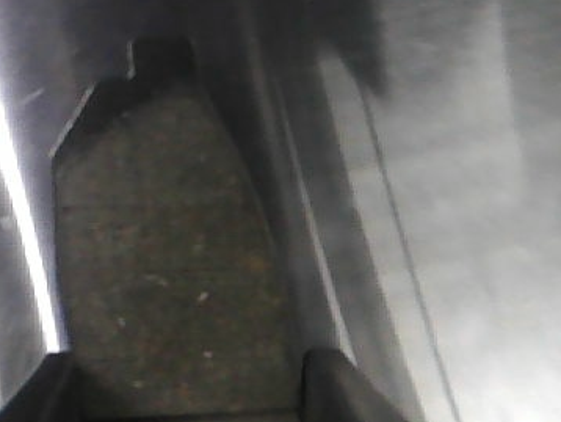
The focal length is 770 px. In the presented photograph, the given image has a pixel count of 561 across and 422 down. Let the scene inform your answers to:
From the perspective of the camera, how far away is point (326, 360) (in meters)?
0.115

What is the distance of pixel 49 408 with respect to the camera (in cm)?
9.3

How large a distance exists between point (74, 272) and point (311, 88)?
2.54 inches

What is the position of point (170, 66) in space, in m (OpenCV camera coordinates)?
(-0.021, -0.027, 0.145)

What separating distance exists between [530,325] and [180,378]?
0.283 ft

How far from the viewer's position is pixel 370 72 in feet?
0.513

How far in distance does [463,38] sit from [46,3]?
0.080 meters

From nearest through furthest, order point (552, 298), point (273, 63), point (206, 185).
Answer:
point (206, 185) < point (273, 63) < point (552, 298)

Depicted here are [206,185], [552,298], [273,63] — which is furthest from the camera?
[552,298]

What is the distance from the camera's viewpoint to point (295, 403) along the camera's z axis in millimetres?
113

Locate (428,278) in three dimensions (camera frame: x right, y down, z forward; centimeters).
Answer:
(3.0, 1.4, 16.3)

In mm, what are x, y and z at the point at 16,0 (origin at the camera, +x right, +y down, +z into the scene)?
(-48, -38, 136)

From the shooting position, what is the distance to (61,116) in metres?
0.140

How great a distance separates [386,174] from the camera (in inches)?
6.26

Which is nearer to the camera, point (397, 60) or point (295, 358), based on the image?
point (295, 358)

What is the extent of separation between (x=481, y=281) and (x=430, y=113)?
0.036 meters

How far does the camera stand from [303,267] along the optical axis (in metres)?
0.154

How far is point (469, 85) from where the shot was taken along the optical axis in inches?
6.23

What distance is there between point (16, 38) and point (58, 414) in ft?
0.244

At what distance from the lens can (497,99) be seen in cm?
15.9

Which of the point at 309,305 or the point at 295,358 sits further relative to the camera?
the point at 309,305

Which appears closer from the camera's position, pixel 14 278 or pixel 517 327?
pixel 14 278

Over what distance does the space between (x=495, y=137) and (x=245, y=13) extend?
0.183 ft
